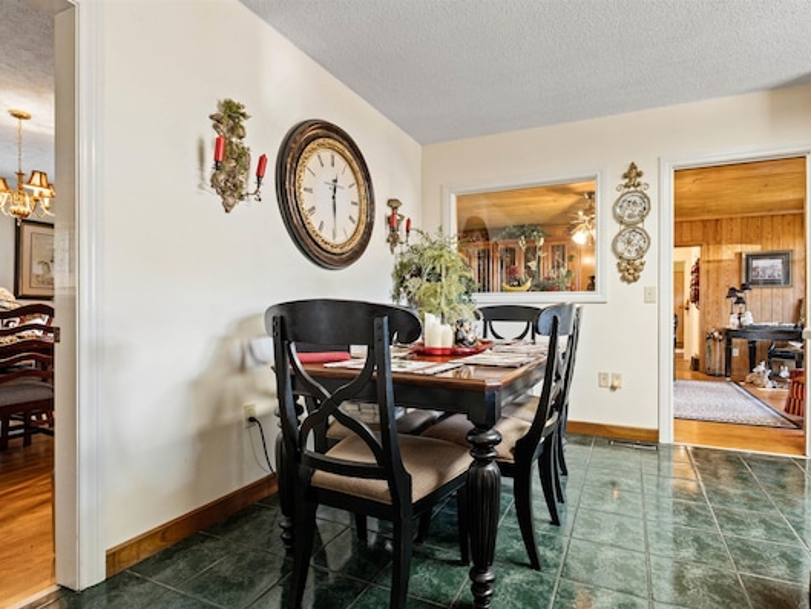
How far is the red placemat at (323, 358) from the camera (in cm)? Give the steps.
Edge pixels: (298, 358), (351, 356)
True size ≈ 22.6 cm
Apparent size = √((351 − 298)² + (358 − 356)²) = 53 px
Focal length ≈ 440 px
Depth = focal length × true size ÷ apparent size = 440 × 22.6 ÷ 53 = 187.6 cm
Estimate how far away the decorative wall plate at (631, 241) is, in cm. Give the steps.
Edge pixels: (612, 242), (650, 242)
True size ≈ 28.6 cm
Apparent size = 650 − 612 = 38 px
Depth = focal length × true size ÷ apparent size = 440 × 28.6 ÷ 38 = 331.2 cm
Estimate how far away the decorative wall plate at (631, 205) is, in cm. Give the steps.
Edge pixels: (612, 208), (651, 208)
True size ≈ 28.9 cm
Apparent size = 651 − 612 = 39 px
Depth = focal length × true size ÷ apparent size = 440 × 28.9 ÷ 39 = 326.1 cm
